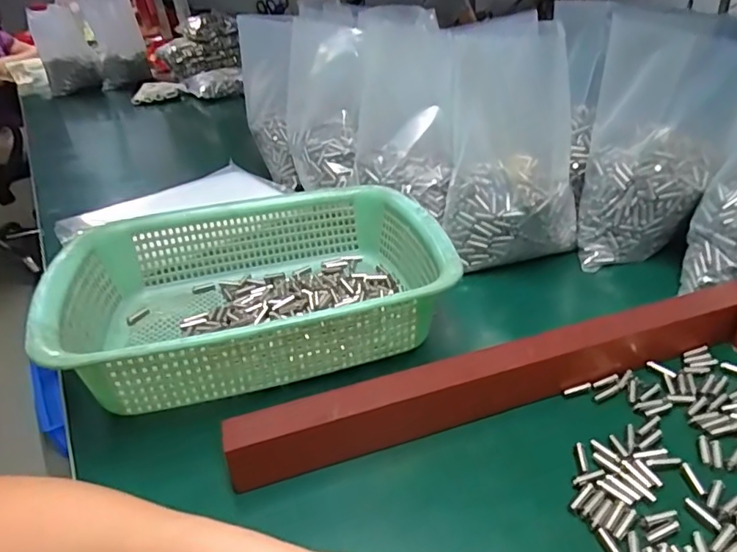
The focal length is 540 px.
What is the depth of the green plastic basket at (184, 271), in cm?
45.1
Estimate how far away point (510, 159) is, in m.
0.469
